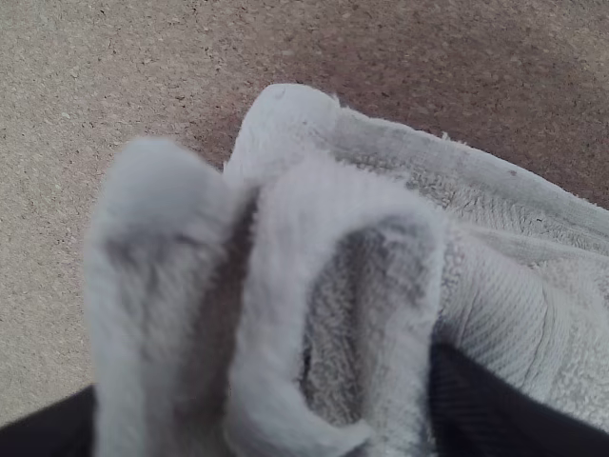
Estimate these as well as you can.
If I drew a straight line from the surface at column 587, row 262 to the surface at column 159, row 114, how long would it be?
12.4 cm
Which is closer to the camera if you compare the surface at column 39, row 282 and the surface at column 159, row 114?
The surface at column 159, row 114
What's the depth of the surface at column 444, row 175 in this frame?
12.9 cm
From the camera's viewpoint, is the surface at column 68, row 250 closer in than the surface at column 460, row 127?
No
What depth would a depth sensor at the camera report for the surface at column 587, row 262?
12.8 cm
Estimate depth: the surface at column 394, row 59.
12.1 cm
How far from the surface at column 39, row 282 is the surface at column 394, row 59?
13.1 cm
